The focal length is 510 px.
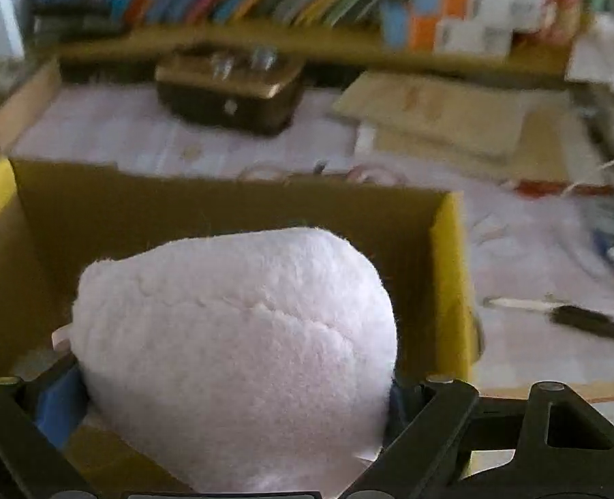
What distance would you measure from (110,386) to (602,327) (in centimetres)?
32.9

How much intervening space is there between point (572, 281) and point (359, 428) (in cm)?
31.0

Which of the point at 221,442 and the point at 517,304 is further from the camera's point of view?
the point at 517,304

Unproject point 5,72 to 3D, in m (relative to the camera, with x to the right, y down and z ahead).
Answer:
(-0.338, -0.204, 0.481)

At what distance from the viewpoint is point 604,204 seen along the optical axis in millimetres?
400

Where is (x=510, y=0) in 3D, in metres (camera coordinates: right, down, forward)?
(0.234, -0.267, 0.483)

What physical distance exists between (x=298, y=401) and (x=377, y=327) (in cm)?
2.2

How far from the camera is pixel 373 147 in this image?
453 mm

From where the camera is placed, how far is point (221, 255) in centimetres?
10.2

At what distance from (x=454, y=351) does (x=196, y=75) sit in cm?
36.4

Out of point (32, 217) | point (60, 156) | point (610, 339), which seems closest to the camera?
point (32, 217)

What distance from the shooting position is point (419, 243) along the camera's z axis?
246 millimetres

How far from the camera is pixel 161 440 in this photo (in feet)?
0.323

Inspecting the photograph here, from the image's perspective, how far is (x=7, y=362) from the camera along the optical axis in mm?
260

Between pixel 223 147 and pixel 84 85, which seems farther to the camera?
pixel 84 85

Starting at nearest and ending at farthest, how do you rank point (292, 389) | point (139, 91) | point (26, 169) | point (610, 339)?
point (292, 389) → point (26, 169) → point (610, 339) → point (139, 91)

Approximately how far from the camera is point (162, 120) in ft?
1.593

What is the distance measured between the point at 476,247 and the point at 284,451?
302mm

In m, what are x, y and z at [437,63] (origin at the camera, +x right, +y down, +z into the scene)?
(0.150, -0.202, 0.526)

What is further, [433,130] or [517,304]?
[433,130]

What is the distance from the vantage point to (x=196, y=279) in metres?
0.098

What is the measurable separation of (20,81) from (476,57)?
505mm

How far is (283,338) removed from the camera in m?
0.092
